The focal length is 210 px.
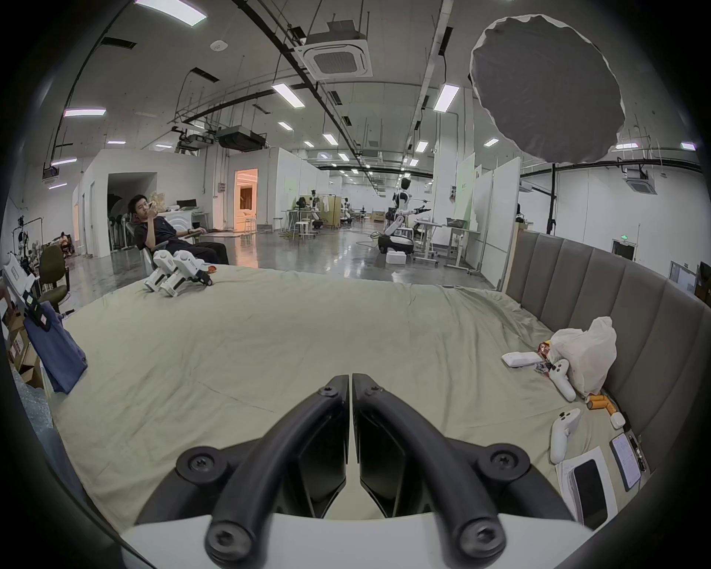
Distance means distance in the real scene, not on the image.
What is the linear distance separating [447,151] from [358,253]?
405.3cm

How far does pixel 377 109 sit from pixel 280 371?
25.281 feet

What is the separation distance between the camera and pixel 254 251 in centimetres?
399.4

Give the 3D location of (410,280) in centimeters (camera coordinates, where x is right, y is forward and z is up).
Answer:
(72.5, 274.0, 6.6)

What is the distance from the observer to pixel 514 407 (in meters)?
0.31

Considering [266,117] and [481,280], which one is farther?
[266,117]

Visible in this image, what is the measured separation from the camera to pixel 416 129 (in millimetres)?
5487

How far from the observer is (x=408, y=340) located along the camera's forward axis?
0.55 meters

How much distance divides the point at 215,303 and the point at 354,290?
21.75 inches

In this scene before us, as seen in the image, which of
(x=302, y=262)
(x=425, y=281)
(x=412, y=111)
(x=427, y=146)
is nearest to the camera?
(x=425, y=281)

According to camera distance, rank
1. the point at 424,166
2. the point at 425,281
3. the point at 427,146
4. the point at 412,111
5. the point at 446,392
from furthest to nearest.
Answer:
the point at 424,166, the point at 427,146, the point at 412,111, the point at 425,281, the point at 446,392

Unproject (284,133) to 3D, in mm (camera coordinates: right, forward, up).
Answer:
(-2539, 5983, 5432)

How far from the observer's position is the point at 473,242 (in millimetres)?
3485

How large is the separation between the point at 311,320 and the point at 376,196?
22.616ft

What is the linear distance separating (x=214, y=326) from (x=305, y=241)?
483.1 centimetres

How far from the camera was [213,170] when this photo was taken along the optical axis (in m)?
5.47

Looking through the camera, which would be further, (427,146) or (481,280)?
(427,146)

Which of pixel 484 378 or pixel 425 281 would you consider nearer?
pixel 484 378

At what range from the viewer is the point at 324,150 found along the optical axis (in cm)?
664.1

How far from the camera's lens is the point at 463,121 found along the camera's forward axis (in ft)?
14.08

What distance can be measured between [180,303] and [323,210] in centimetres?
684.8

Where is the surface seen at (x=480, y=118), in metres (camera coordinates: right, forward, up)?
(3.728, 4.228, 4.980)

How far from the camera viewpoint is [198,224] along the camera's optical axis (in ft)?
18.62
